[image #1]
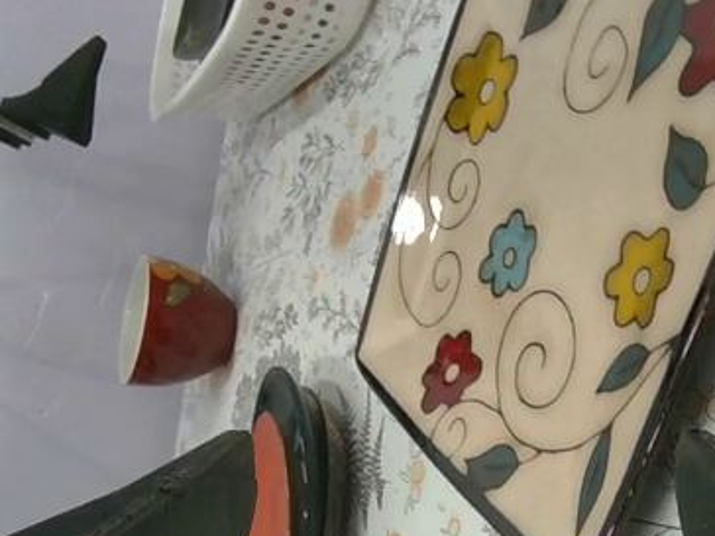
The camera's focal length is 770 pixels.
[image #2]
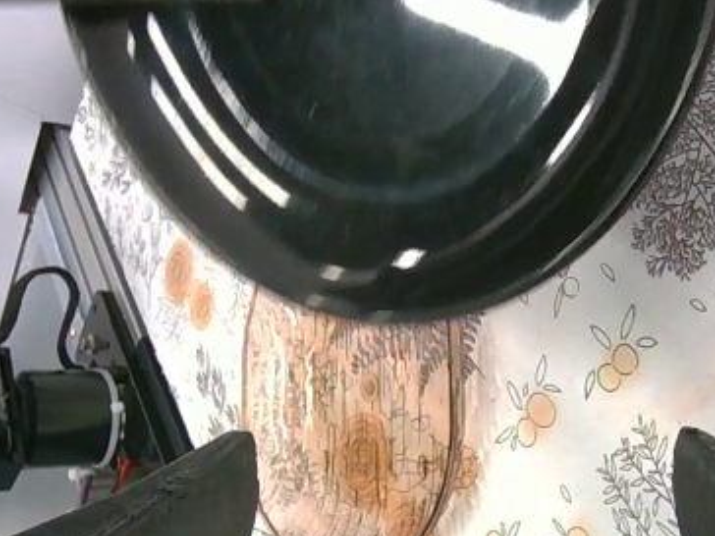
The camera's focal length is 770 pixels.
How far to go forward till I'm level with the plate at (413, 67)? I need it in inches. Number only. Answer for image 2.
2.2

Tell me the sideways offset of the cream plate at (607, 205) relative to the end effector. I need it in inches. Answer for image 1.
right: 1.9

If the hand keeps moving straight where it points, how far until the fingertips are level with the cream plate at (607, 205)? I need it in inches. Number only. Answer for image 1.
5.2

